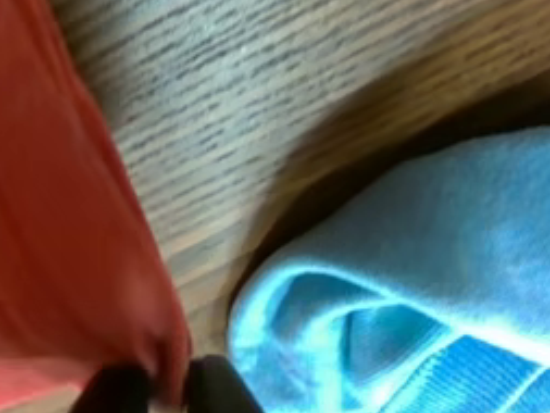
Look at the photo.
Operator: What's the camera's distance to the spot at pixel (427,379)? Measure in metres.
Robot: 0.159
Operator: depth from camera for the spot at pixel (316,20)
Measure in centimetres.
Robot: 10.0
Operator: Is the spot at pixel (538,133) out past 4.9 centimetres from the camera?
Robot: Yes.
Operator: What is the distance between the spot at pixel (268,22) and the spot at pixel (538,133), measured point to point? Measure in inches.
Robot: 1.8
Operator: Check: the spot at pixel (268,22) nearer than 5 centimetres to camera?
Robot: No.
